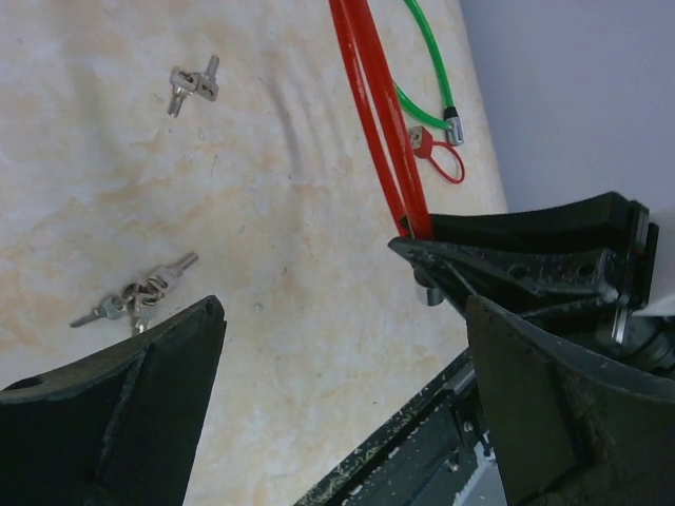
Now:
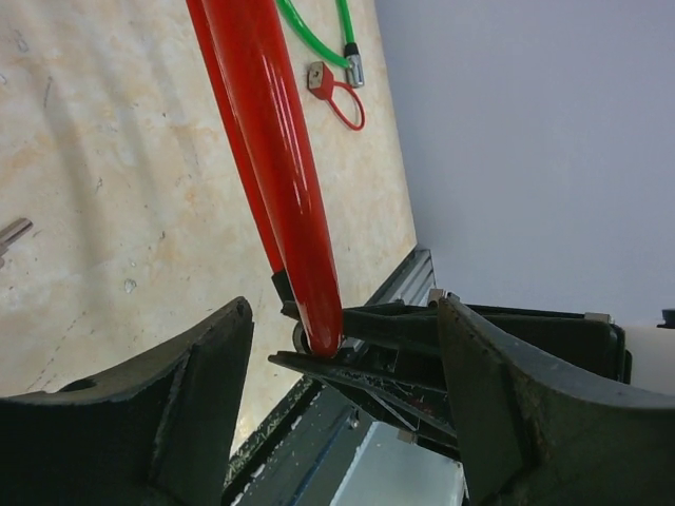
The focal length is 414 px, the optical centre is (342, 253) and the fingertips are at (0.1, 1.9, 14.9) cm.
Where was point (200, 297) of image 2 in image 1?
[311, 324]
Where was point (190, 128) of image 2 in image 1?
[308, 186]
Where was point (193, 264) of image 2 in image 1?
[307, 296]
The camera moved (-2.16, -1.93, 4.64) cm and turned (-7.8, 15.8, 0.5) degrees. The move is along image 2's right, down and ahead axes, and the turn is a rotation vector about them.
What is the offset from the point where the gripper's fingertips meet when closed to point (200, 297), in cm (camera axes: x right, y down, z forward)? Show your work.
Match in image 1: (311, 324)
Lens distortion: small
Corrected for the turn = (311, 324) rotated by (7.8, -15.8, -0.5) degrees = (192, 270)
Parallax in y = 270 - 297 = -27 px
Pixels from centre = 270 - 253 = 17 px
Depth = (focal length · move down - pixels from centre · move ahead) / parallax = (414 · (-1.93) - 17 · 4.64) / (-27) = (-799.02 - 78.88) / (-27) = -877.9 / (-27) = 32.5 cm
Right of the camera = (x - centre x) · depth / focal length = (200 - 342) · 32.5 / 414 = -11.1 cm
Down from the camera = (y - centre y) · depth / focal length = (297 - 253) · 32.5 / 414 = 3.5 cm
From the fingertips = (right, down, depth) - fingertips = (-11.1, 3.5, 32.5) - (0.1, 1.9, 14.9) = (-11.2, 1.6, 17.6) cm
Between the fingers? no
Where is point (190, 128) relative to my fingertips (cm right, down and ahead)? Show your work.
Match in image 1: (308, 186)
Lens distortion: small
Corrected for the turn = (308, 186) rotated by (7.8, -15.8, -0.5) degrees = (183, 121)
Parallax in x = 183 - 190 = -7 px, too small to triangulate
Depth ≈ 31.8 cm
Right of the camera ≈ -11.8 cm
Down from the camera ≈ -9.7 cm
From the fingertips = (right, down, depth) - fingertips = (-11.8, -9.7, 31.8) - (0.1, 1.9, 14.9) = (-11.9, -11.6, 16.9) cm
Between the fingers? no
